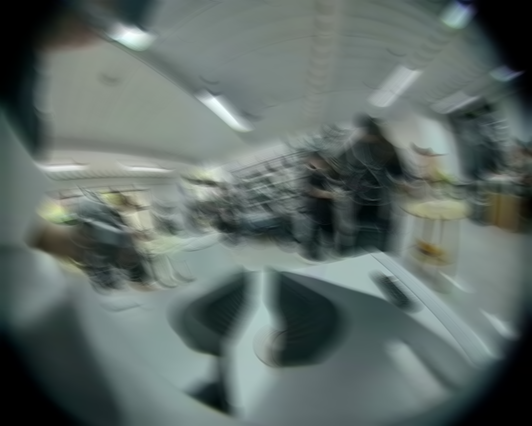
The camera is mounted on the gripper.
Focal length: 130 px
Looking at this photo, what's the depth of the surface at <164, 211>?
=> The camera is 2.78 metres from the surface at <164, 211>.
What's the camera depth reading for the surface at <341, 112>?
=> 2.63 metres, roughly.
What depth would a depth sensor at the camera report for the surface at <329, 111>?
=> Looks like 2.56 metres.
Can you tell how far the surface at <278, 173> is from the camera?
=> The depth is 3.20 metres.
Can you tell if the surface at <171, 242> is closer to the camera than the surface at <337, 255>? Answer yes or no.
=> no
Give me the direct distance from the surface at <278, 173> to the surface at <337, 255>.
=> The distance is about 2.37 metres.
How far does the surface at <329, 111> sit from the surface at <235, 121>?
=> I'd say 2.49 metres.
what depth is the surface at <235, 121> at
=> Depth: 1.98 metres.
